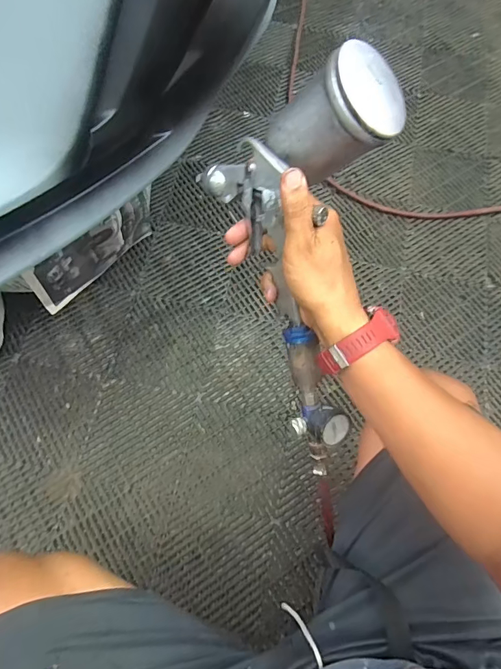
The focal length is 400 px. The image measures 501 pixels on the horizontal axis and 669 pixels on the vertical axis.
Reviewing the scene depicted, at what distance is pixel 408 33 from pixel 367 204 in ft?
2.003

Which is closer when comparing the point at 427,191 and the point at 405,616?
the point at 405,616

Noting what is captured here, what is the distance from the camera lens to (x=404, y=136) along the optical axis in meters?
1.085

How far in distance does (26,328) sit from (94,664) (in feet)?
2.280

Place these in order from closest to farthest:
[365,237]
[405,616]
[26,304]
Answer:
[405,616], [26,304], [365,237]

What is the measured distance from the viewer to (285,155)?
362 mm

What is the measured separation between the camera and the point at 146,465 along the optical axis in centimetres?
80.8

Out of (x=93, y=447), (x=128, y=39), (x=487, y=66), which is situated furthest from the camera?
(x=487, y=66)

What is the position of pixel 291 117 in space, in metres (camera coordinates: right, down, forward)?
(0.035, -0.183, 0.341)

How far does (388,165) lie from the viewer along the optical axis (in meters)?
1.071

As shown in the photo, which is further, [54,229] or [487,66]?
[487,66]

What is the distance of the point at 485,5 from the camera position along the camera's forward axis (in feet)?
4.391

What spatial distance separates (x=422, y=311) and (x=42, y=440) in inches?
34.22

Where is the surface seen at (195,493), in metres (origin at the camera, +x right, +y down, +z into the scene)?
(-0.109, 0.311, 0.791)

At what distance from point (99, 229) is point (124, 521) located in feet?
1.793

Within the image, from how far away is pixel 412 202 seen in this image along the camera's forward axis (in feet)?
3.433

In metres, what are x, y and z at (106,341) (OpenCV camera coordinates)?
(-0.317, 0.016, 0.892)

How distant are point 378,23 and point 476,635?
60.13 inches

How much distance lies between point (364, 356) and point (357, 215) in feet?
2.517

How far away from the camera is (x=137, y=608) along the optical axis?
432 mm

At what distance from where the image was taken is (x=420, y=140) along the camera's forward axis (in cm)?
110.5

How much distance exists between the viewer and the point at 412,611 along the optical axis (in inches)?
16.83

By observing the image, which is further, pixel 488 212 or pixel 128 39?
pixel 488 212
